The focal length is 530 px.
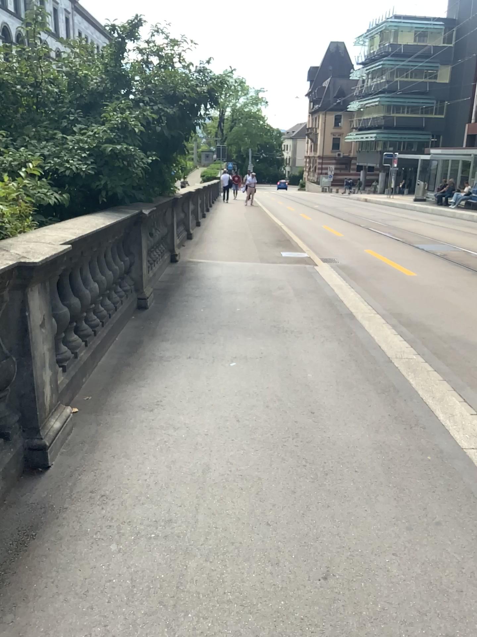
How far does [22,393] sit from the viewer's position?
2.44 metres

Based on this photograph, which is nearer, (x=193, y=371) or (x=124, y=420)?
(x=124, y=420)

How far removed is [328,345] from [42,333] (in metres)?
2.65

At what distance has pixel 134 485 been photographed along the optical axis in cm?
253

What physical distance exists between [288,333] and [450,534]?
272 centimetres

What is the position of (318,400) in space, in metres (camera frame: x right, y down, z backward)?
(0.55, 0.61, -3.59)

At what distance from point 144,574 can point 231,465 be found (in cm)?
87

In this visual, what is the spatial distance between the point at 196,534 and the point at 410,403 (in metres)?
2.02

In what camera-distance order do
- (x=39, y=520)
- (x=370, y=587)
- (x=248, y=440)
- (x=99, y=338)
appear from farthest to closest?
1. (x=99, y=338)
2. (x=248, y=440)
3. (x=39, y=520)
4. (x=370, y=587)

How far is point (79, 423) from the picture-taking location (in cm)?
307

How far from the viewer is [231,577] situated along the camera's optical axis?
1.96m

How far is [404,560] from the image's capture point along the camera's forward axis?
6.93 feet

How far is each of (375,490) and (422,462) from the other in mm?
431

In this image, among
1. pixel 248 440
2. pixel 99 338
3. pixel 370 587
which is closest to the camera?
pixel 370 587

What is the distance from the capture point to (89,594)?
73.7 inches

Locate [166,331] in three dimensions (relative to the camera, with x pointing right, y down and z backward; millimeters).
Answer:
(-659, 180, -4898)

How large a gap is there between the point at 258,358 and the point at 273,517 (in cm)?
201

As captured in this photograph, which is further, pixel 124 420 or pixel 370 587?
pixel 124 420

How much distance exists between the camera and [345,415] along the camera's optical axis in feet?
11.2

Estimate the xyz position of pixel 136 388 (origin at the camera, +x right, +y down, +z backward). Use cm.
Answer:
(-70, 53, -365)

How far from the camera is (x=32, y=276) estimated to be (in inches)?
93.1

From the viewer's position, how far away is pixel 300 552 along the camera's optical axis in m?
2.12

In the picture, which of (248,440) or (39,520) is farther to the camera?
(248,440)
